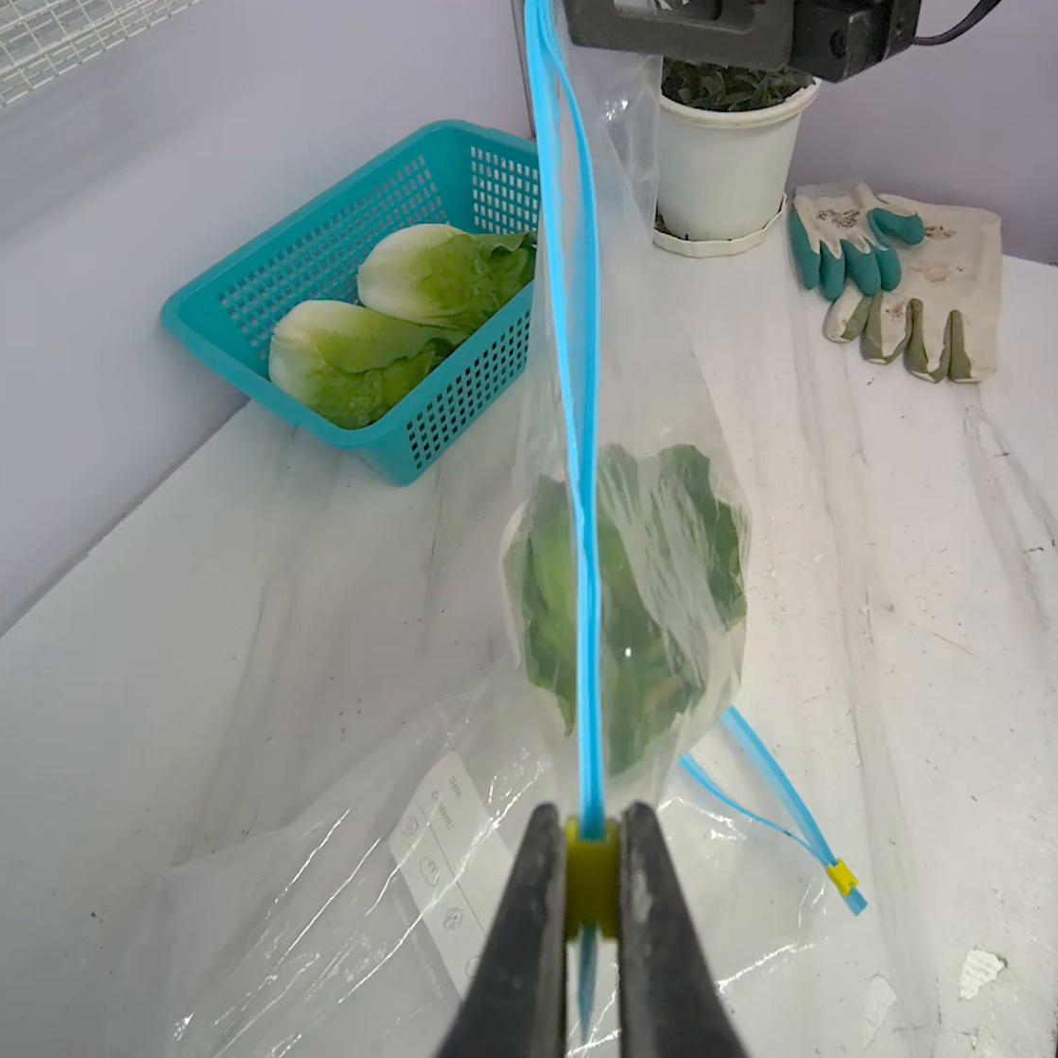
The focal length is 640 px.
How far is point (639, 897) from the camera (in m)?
0.07
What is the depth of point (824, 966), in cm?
34.0
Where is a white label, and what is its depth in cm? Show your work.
Position in the image: (446, 846)
Opposite edges: (412, 894), (505, 847)
Span in the image = √((505 − 412)² + (894 − 847)²) = 104 px
Real span ≈ 5.8 cm
Distance from the camera = focal length × real span ÷ span in the image = 640 × 5.8 ÷ 104 = 35.7 cm
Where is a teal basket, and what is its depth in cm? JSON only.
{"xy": [459, 175], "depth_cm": 69.5}
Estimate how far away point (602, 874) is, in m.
0.08
